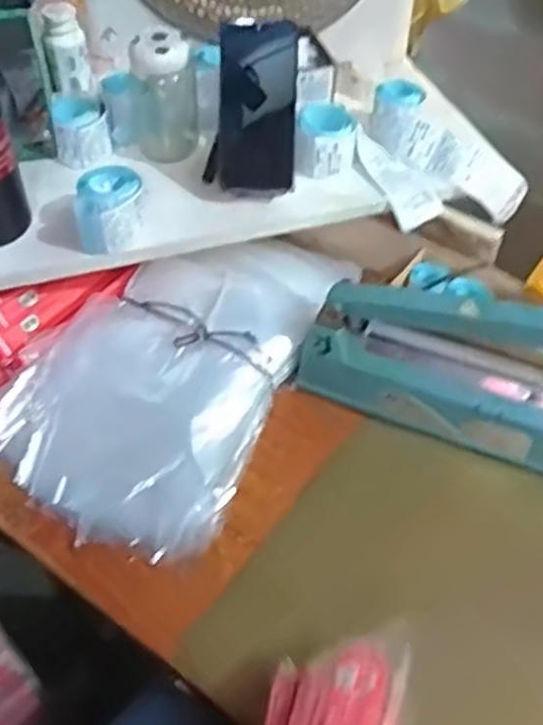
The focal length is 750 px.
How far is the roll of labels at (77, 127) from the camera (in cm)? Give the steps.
Edges: (81, 96), (81, 169)
Physical size ≈ 8.2 cm
Apparent size = 169 - 96 = 73 px
Depth = focal length * physical size / apparent size = 750 * 8.2 / 73 = 84.2 cm
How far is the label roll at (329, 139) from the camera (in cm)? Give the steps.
Edges: (324, 100), (324, 178)
Physical size ≈ 8.7 cm
Apparent size = 178 - 100 = 78 px
Depth = focal length * physical size / apparent size = 750 * 8.7 / 78 = 83.7 cm
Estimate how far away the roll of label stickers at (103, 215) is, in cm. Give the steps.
Edges: (108, 165), (108, 253)
Physical size ≈ 8.9 cm
Apparent size = 253 - 165 = 88 px
Depth = focal length * physical size / apparent size = 750 * 8.9 / 88 = 75.9 cm
